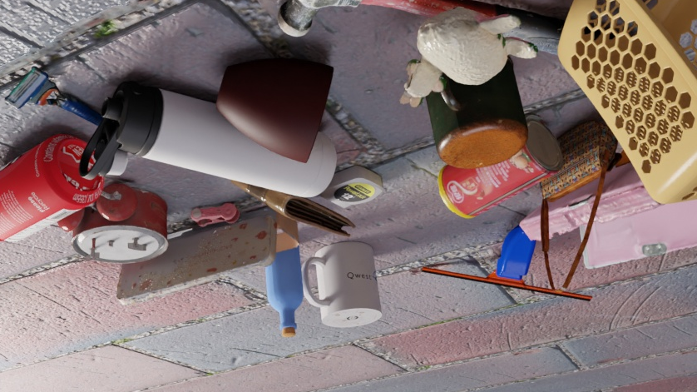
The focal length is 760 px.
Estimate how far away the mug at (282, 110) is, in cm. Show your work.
Edge pixels: (218, 90), (323, 116)
Actual size ≈ 9.5 cm
Size in pixels = √((323 - 218)² + (116 - 90)²) = 108 px
Depth = focal length · actual size / size in pixels = 760 · 9.5 / 108 = 66.9 cm
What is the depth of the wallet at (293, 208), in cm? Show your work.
Edge pixels: (233, 183), (352, 222)
Actual size ≈ 13.9 cm
Size in pixels = √((352 - 233)² + (222 - 183)²) = 125 px
Depth = focal length · actual size / size in pixels = 760 · 13.9 / 125 = 84.5 cm
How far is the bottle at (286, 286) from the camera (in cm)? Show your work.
Edge pixels: (282, 250), (288, 336)
Actual size ≈ 11.4 cm
Size in pixels = √((288 - 282)² + (336 - 250)²) = 86 px
Depth = focal length · actual size / size in pixels = 760 · 11.4 / 86 = 100.7 cm
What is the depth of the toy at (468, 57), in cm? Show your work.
Edge pixels: (399, 100), (537, 54)
Actual size ≈ 11.1 cm
Size in pixels = √((537 - 399)² + (100 - 54)²) = 145 px
Depth = focal length · actual size / size in pixels = 760 · 11.1 / 145 = 58.2 cm
